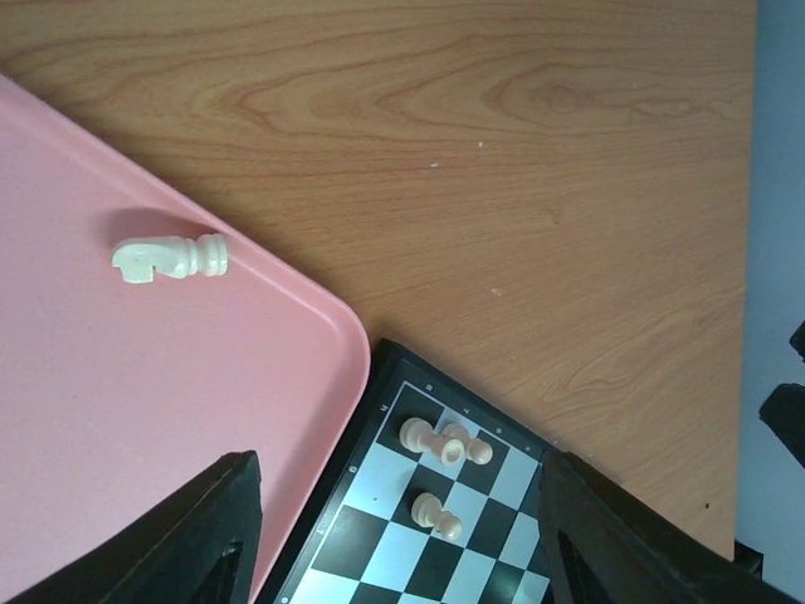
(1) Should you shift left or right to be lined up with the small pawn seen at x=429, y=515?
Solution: right
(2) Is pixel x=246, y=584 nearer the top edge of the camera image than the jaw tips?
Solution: no
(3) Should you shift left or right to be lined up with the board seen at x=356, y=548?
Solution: left
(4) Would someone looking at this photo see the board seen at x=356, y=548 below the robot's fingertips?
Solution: yes
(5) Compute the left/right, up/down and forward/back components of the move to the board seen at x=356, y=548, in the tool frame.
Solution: left: 21 mm / down: 135 mm / forward: 94 mm
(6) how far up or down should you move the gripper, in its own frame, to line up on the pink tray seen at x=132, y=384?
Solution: down: 34 mm
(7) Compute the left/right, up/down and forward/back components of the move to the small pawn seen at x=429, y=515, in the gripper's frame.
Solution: right: 15 mm / down: 129 mm / forward: 108 mm
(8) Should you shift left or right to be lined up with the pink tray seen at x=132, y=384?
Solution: left
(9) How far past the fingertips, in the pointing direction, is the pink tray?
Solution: 83 mm
